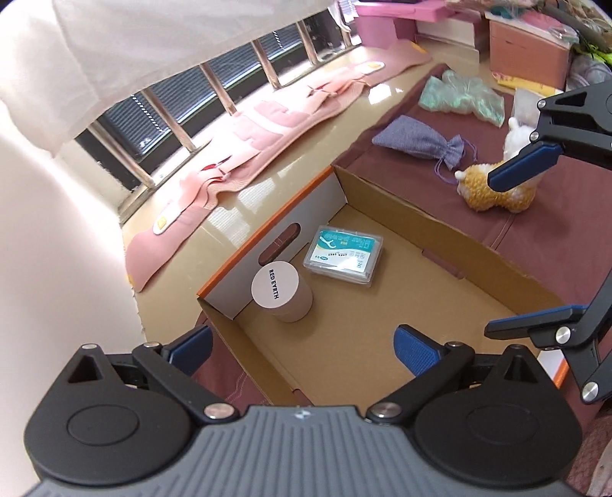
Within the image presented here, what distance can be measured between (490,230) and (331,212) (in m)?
0.20

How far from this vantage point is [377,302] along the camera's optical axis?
0.30m

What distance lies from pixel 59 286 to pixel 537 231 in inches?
24.03

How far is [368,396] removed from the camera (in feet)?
0.83

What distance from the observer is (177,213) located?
19.84 inches

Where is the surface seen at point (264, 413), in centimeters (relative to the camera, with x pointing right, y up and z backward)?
(-0.9, -3.3, -5.5)

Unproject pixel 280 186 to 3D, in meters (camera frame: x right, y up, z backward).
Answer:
(-0.036, 0.113, -0.444)

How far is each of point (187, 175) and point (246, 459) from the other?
1.854 feet

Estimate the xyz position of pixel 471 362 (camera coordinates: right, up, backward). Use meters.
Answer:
(0.058, -0.036, -0.082)

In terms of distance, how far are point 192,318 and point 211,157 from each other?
34.1 cm

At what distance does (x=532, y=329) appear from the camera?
0.13 metres

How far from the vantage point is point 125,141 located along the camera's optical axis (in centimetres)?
56.5

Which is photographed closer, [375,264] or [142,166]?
[375,264]

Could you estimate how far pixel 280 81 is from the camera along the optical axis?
63.3 centimetres

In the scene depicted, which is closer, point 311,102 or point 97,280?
point 97,280

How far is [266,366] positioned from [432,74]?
22.49 inches

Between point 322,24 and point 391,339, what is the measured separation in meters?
0.80

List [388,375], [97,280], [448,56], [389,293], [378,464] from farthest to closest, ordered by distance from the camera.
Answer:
[448,56]
[97,280]
[389,293]
[388,375]
[378,464]

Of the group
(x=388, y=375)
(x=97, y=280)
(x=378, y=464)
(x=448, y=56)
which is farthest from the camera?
(x=448, y=56)

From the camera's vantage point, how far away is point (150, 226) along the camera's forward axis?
0.52 meters

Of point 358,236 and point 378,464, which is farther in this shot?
point 358,236

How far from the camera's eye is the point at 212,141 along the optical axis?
0.58m

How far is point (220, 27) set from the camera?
0.40 m
